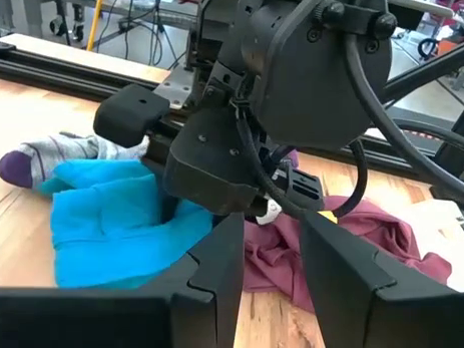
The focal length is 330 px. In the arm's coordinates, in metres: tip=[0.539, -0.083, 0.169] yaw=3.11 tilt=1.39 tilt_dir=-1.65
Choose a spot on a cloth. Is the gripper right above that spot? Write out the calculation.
Cloth: pixel (116, 247)
Spot straight below the gripper: below the image
Error right in the image: about -0.081 m
Error up in the image: about 0.089 m
Image right, in the arm's axes = (cos(yaw), sin(yaw)) = (cos(3.11), sin(3.11)) = (-1.000, 0.032)
Image up, in the arm's axes = (-sin(yaw), cos(yaw)) = (-0.032, -1.000)
Move = error right * image right + error up * image up = -0.081 * (-1.000, 0.032) + 0.089 * (-0.032, -1.000) = (0.078, -0.092) m
New position = tip + move = (0.539, -0.083) + (0.078, -0.092) = (0.617, -0.175) m
Distance to move = sqrt(0.078^2 + (-0.092)^2) = 0.121 m
Lined up (within 0.02 m)? 0.121 >= 0.02, so no
